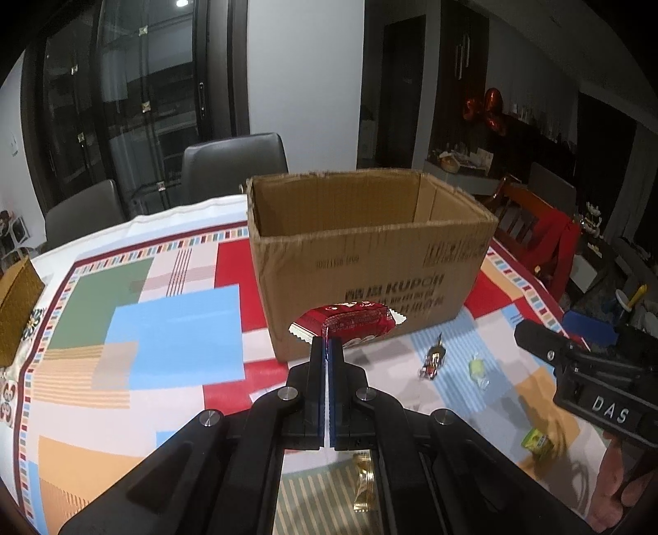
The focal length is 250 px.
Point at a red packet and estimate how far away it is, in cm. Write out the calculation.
Position in the image: (357, 322)
Endpoints: (344, 302), (350, 345)
Span in pixels = √((350 - 344)² + (345 - 302)²) = 43 px
Actual span ≈ 2.4 cm
Distance from the camera = focal length · actual span / span in pixels = 250 · 2.4 / 43 = 14.0 cm
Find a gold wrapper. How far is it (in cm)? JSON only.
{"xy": [364, 493], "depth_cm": 15.6}
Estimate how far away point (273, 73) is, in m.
0.910
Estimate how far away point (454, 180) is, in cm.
200.5
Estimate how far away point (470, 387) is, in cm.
23.4
